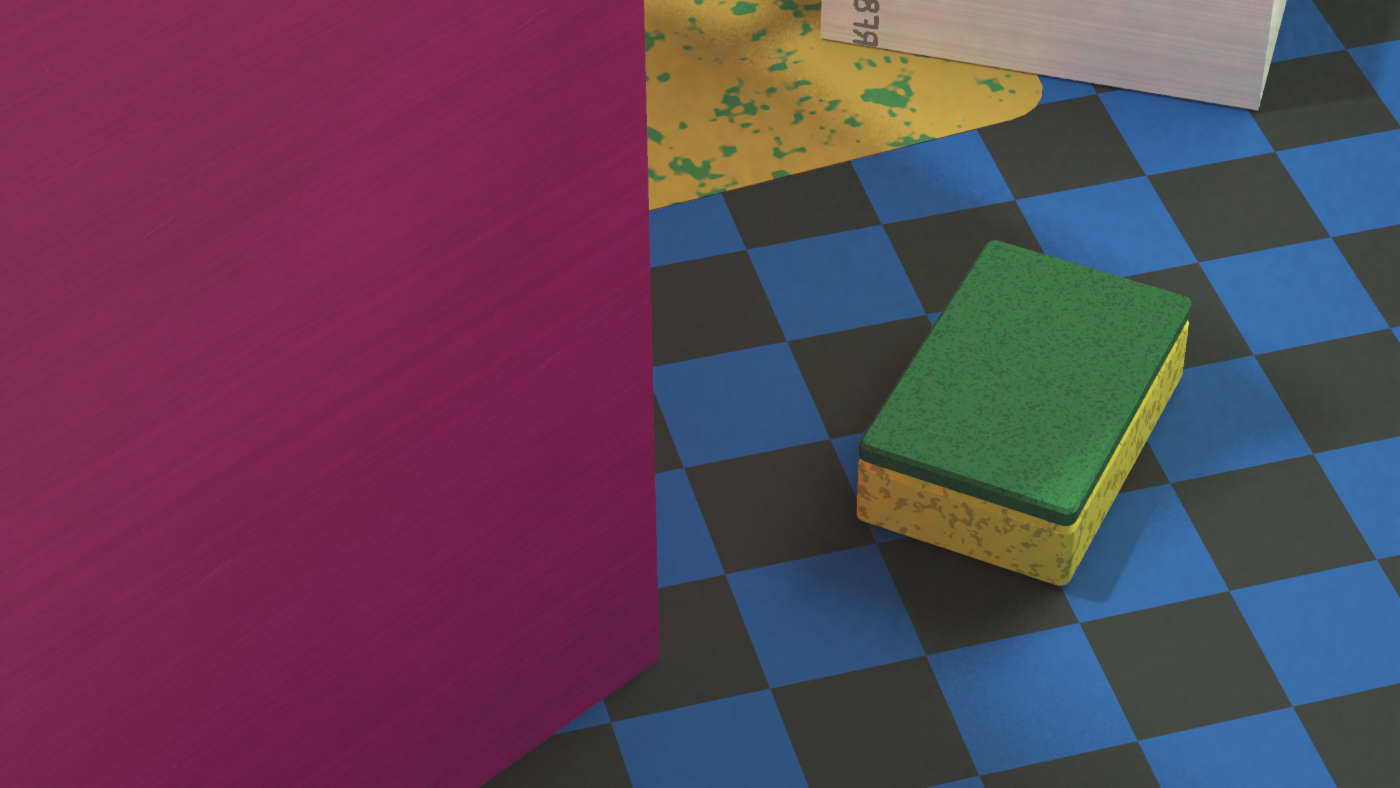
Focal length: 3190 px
Tell me whether the sponge located at 1023,411 is closer to the camera than pixel 396,202.
[A] Yes [B] No

B

Tell me how far into the scene pixel 657,217 sits, measured from the camera.
[A] 3173 millimeters [B] 889 millimeters [C] 1680 millimeters [D] 471 millimeters

B

So how far away from us is pixel 1157,334 in this picture?
[A] 1603 millimeters [B] 811 millimeters

B

Length of the straight line joining pixel 1157,334 and the sponge located at 1023,411?
[A] 143 millimeters [B] 46 millimeters [C] 253 millimeters [D] 81 millimeters

B

Is pixel 962,412 set back farther from the camera than pixel 953,122?
[A] Yes [B] No

B

Tell me the distance from the viewpoint to pixel 659,215.
[A] 381 millimeters [B] 890 millimeters [C] 249 millimeters [D] 582 millimeters

B

Depth estimate for pixel 416,501, please.
[A] 100 millimeters [B] 189 millimeters [C] 665 millimeters [D] 354 millimeters

C

